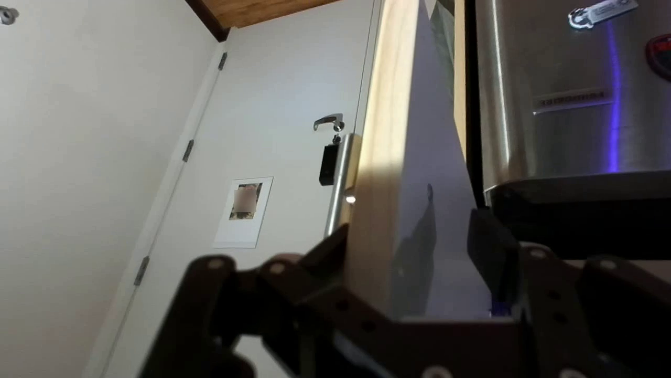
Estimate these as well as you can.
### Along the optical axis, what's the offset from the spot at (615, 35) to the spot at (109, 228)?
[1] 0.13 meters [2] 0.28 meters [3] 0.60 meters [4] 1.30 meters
4

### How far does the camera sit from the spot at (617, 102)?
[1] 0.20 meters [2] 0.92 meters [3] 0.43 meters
3

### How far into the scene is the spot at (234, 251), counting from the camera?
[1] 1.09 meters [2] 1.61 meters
2

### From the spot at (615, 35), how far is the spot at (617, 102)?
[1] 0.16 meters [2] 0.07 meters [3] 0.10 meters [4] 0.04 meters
3

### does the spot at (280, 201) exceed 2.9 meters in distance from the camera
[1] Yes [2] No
2

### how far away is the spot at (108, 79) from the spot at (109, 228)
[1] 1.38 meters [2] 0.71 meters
2

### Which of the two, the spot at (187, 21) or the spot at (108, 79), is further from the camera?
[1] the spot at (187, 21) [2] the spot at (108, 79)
1

